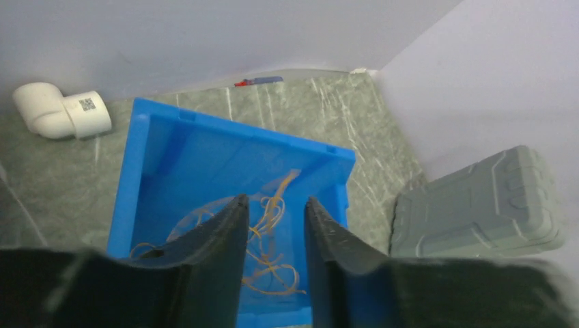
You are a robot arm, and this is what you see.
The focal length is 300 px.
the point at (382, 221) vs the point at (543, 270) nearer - The point at (543, 270).
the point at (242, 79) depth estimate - 42.1 centimeters.
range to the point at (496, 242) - 30.4 centimeters.
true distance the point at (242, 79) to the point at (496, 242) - 36.6 centimeters.
